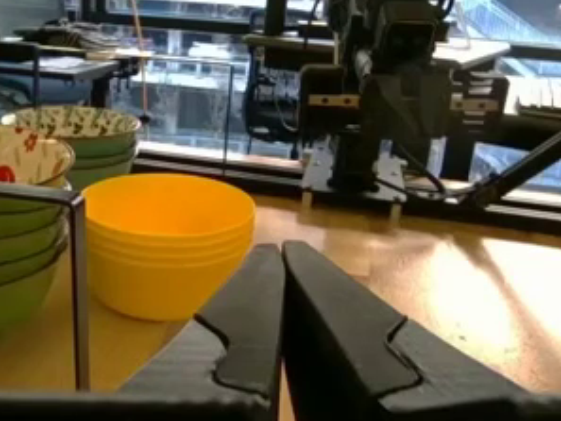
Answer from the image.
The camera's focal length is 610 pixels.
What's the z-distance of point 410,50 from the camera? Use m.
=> about 0.574 metres
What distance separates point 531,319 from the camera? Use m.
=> about 0.542 metres
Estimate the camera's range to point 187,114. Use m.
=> about 3.201 metres
